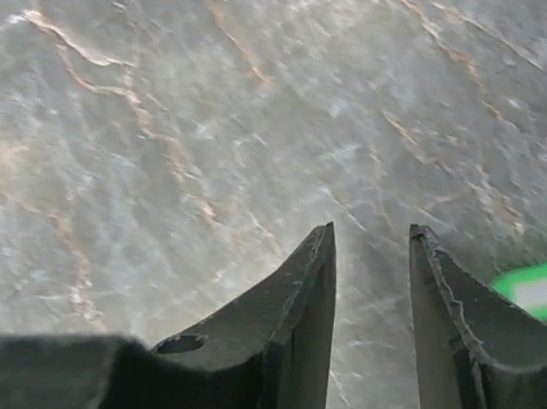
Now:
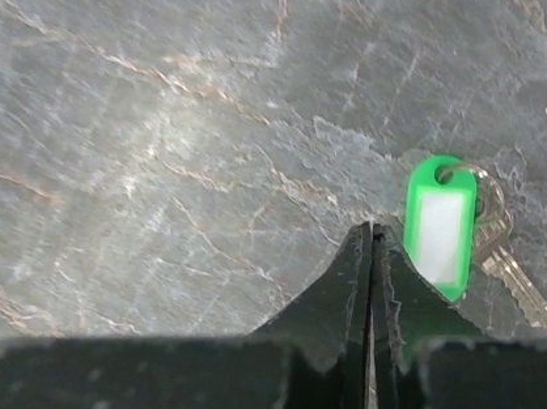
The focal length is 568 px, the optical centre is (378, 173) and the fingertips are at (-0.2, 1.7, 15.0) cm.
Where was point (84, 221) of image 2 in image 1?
[279, 118]
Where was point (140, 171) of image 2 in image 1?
[354, 100]
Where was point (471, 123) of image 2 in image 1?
out of view
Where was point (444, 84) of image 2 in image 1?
out of view
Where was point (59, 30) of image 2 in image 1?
out of view
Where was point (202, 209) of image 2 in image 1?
[391, 167]
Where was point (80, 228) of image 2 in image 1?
[273, 122]
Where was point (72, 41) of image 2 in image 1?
out of view
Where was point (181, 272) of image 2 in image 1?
[341, 213]
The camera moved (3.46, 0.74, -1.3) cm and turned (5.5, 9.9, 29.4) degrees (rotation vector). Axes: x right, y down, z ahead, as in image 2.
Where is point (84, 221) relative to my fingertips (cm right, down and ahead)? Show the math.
In image 1: (279, 118)
Lens distortion: small
With the camera's turn undone = (279, 118) rotated by (-5.5, -9.9, -29.4) degrees = (177, 253)
Parallax in x = 177 - 84 = 93 px
Pixels from centre = 177 - 378 = -201 px
Depth = (focal length * move right - pixels from centre * move ahead) / parallax = (568 * 3.46 - (-201) * (-1.3)) / 93 = (1965.28 - 261.3) / 93 = 1703.98 / 93 = 18.3 cm
Right of the camera = (x - centre x) * depth / focal length = (84 - 378) * 18.3 / 568 = -9.5 cm
Down from the camera = (y - centre y) * depth / focal length = (221 - 173) * 18.3 / 568 = 1.5 cm
From the fingertips = (right, down, depth) - fingertips = (-9.5, 1.5, 18.3) - (-0.2, 1.7, 15.0) = (-9.3, -0.2, 3.3) cm
Between the fingers? no
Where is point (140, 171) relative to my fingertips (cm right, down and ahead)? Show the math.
In image 1: (354, 100)
Lens distortion: small
With the camera's turn undone = (354, 100) rotated by (-5.5, -9.9, -29.4) degrees = (239, 198)
Parallax in x = 239 - 140 = 99 px
Pixels from centre = 239 - 378 = -139 px
Depth = (focal length * move right - pixels from centre * move ahead) / parallax = (568 * 3.46 - (-139) * (-1.3)) / 99 = (1965.28 - 180.7) / 99 = 1784.58 / 99 = 18.0 cm
Right of the camera = (x - centre x) * depth / focal length = (140 - 378) * 18.0 / 568 = -7.5 cm
Down from the camera = (y - centre y) * depth / focal length = (171 - 173) * 18.0 / 568 = -0.1 cm
From the fingertips = (right, down, depth) - fingertips = (-7.5, -0.1, 18.0) - (-0.2, 1.7, 15.0) = (-7.3, -1.8, 3.0) cm
Between the fingers? no
